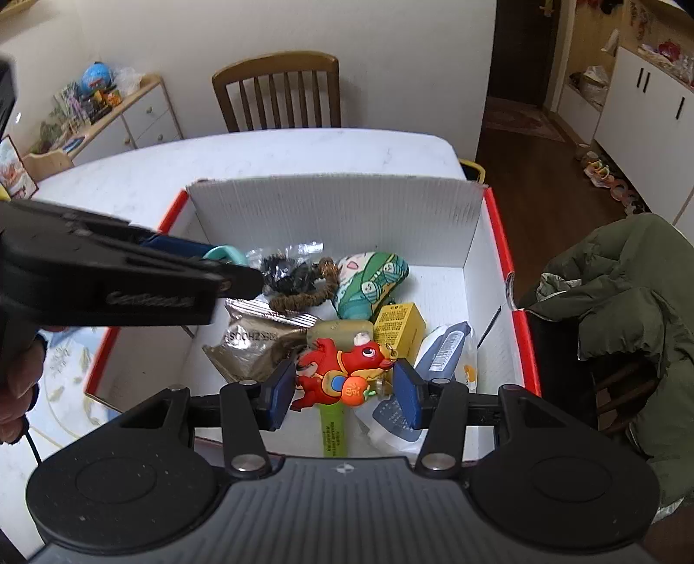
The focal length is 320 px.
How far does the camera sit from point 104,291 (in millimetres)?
79

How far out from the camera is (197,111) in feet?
3.702

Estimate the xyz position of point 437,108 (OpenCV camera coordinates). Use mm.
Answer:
(362, -700, 1082)

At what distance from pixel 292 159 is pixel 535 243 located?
1318 mm

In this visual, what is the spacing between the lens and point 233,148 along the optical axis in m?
0.523

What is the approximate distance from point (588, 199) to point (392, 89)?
1.416 m

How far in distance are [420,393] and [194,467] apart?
0.231ft

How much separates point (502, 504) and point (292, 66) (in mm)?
1173

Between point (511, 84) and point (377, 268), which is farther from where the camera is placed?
point (511, 84)

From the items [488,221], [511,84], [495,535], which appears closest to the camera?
[495,535]

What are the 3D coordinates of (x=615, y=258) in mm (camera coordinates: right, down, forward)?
(498, -56, 438)

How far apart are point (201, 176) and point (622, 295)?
2.461 ft

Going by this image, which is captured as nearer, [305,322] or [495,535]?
[495,535]

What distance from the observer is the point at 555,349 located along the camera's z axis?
0.565 m

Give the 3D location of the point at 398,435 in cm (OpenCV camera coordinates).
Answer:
(3.6, 9.7, 19.8)

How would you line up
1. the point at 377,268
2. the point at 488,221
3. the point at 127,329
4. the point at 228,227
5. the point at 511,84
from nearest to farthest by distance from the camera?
the point at 127,329
the point at 488,221
the point at 377,268
the point at 228,227
the point at 511,84

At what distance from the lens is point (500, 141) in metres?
1.891

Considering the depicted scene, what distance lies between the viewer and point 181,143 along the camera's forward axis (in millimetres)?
568

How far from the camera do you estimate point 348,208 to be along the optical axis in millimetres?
285

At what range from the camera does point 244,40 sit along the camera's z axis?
88.2 centimetres

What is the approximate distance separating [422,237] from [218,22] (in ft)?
3.851

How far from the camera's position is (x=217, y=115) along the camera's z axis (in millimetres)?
1151

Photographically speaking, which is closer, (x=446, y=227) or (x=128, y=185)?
(x=446, y=227)
